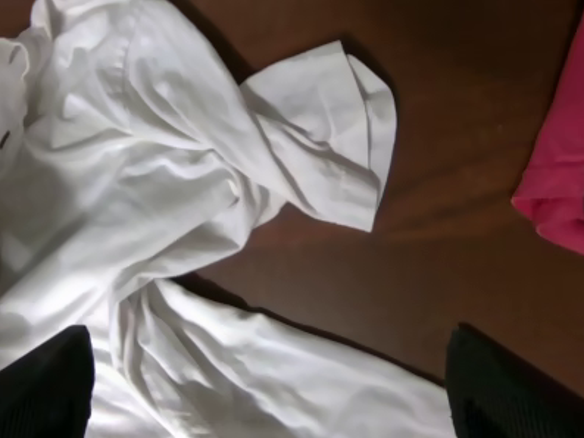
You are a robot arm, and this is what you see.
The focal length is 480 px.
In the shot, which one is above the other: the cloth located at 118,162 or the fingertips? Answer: the cloth located at 118,162
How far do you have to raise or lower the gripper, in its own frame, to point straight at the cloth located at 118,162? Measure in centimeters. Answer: 4.8 cm down
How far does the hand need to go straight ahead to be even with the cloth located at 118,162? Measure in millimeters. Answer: 233 mm
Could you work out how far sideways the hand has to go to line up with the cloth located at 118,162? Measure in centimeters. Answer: 10.3 cm left
